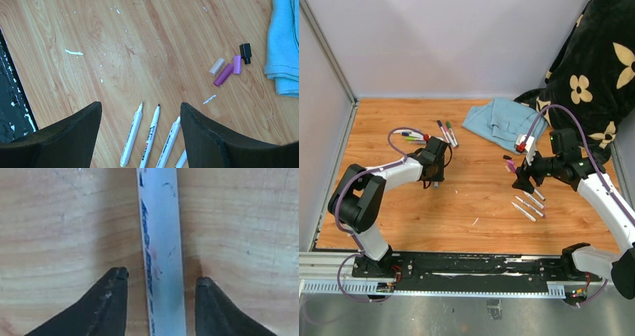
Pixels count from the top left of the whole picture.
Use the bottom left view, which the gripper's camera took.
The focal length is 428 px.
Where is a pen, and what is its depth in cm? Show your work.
Location: (157, 204)
Edges: (140, 211), (179, 208)
Span in the image = sqrt((179 - 140)**2 + (211 - 208)**2) = 39 px
Physical span ~ 1.3 cm
Depth = focal length * physical span / span in the image = 428 * 1.3 / 39 = 14.3 cm
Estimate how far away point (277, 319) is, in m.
0.160
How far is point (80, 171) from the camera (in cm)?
14.3
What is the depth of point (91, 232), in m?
0.150
